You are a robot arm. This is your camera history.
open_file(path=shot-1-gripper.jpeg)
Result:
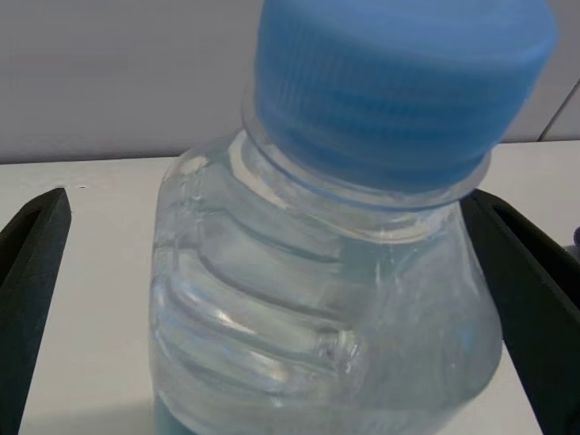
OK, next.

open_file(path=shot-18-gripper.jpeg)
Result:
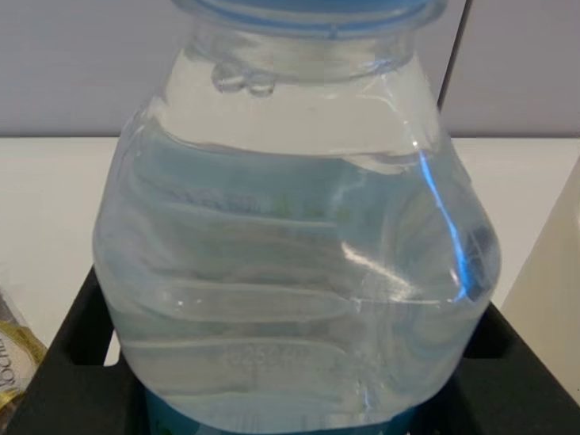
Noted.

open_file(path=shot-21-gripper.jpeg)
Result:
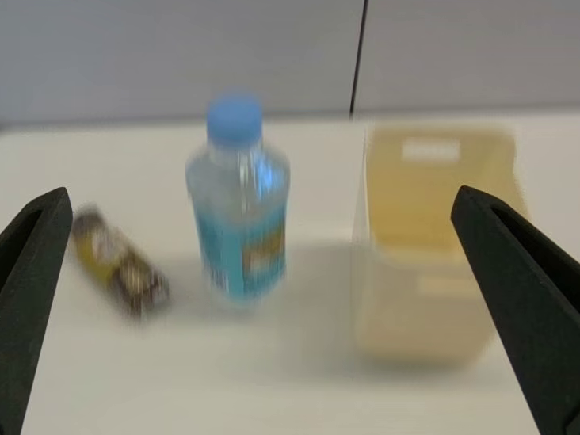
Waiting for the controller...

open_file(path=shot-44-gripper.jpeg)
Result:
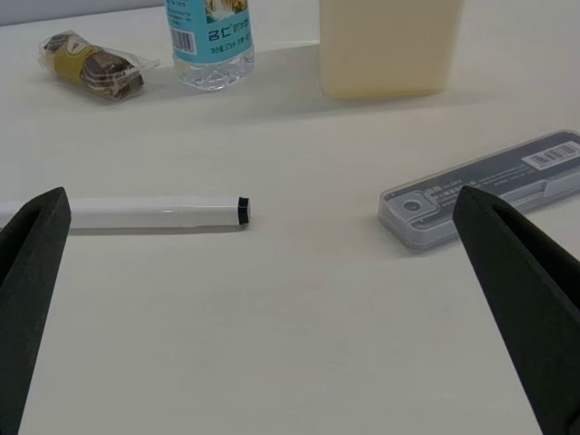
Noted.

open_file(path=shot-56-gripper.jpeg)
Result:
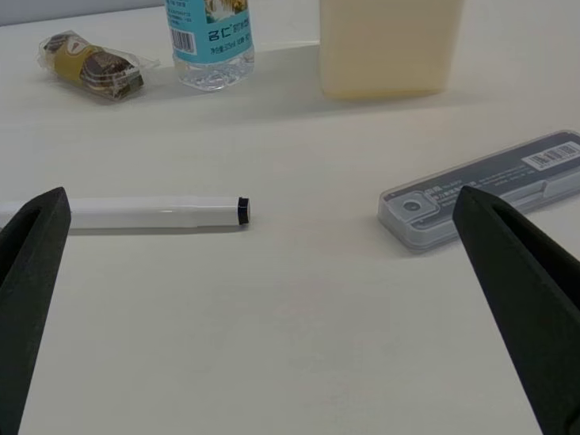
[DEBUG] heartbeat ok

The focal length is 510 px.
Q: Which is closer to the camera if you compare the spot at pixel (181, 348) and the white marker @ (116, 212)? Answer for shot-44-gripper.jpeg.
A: The spot at pixel (181, 348).
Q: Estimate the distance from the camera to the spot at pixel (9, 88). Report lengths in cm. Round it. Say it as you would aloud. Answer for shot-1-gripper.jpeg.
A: Twenty-four centimetres.
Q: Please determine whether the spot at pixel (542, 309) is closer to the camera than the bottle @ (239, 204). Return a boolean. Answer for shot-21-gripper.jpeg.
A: True
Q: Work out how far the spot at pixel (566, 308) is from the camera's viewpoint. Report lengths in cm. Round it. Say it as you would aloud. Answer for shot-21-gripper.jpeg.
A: Nine centimetres.
